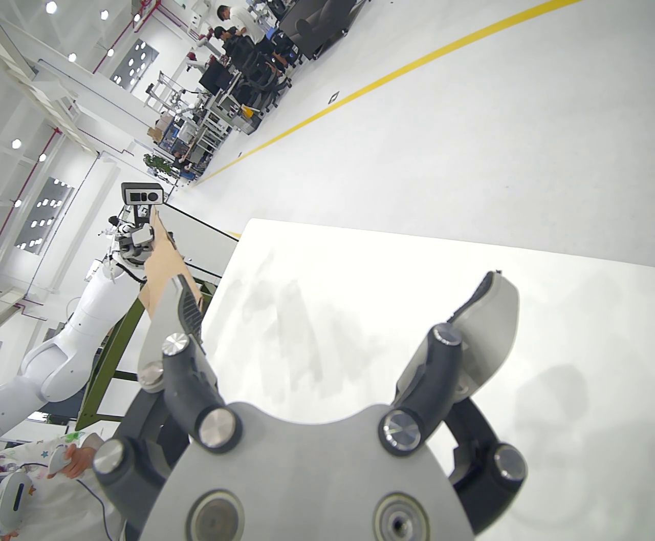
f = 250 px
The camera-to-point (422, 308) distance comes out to 292 millimetres.
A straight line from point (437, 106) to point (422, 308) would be 1468 millimetres long.
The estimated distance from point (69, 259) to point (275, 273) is 6414 millimetres.
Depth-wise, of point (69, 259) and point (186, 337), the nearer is point (186, 337).
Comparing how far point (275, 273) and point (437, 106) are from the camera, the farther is point (437, 106).
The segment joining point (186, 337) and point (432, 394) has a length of 79 millimetres.
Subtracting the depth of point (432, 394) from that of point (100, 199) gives 4962 millimetres.
